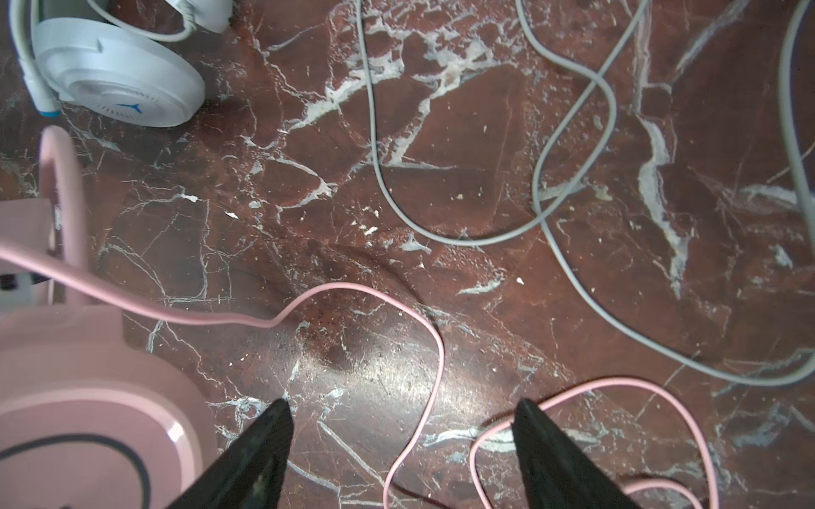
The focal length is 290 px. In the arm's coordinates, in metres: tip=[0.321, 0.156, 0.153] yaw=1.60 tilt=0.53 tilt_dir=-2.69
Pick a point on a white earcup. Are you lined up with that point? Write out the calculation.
White earcup: at (111, 71)
Where the gripper would land: (438, 318)
Error right in the picture ≈ -0.222 m
Error up in the picture ≈ 0.172 m
Picture right, in the arm's axes = (cos(yaw), sin(yaw)) = (cos(1.60), sin(1.60)) = (-0.029, 1.000)
Picture up, in the arm's axes = (-sin(yaw), cos(yaw)) = (-1.000, -0.029)
Move = error right × picture right + error up × picture up = -0.222 × (-0.029, 1.000) + 0.172 × (-1.000, -0.029) = (-0.166, -0.227) m
Goal = tip + move = (0.321, 0.156) + (-0.166, -0.227) = (0.155, -0.071) m
Length of the move = √((-0.166)² + (-0.227)²) = 0.281 m
Lined up (within 0.02 m)? 0.281 ≥ 0.02, so no
